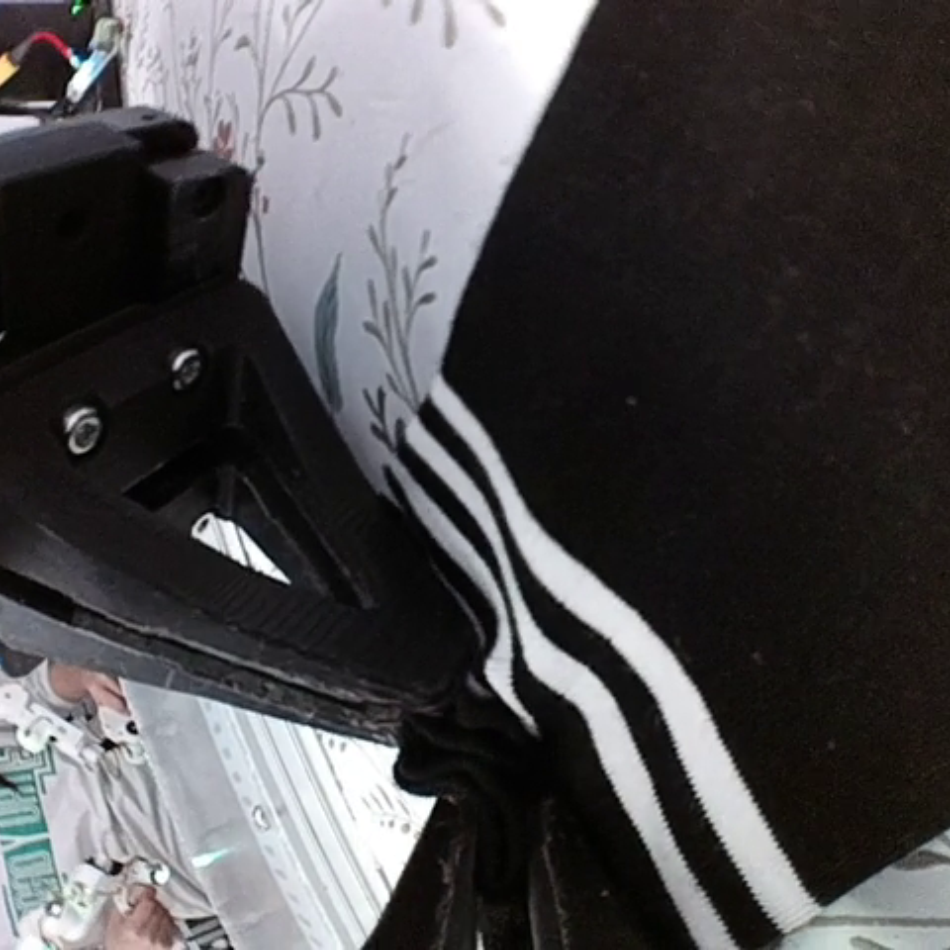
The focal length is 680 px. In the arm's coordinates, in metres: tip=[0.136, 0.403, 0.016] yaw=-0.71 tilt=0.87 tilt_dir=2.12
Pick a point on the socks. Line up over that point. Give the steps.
Socks: at (808, 396)
Spot straight below the gripper: (523, 803)
Error right in the image ≈ 0.037 m
Error up in the image ≈ 0.064 m
Image right, in the arm's axes = (cos(yaw), sin(yaw)) = (cos(-0.71), sin(-0.71)) = (0.758, -0.652)
Image up, in the arm's axes = (-sin(yaw), cos(yaw)) = (0.652, 0.758)
Move = error right * image right + error up * image up = 0.037 * (0.758, -0.652) + 0.064 * (0.652, 0.758) = (0.070, 0.024) m
Target = tip + move = (0.136, 0.403) + (0.070, 0.024) = (0.206, 0.427) m
Distance to move = sqrt(0.070^2 + 0.024^2) = 0.074 m
Lined up to begin with (within 0.02 m)? 0.074 >= 0.02, so no
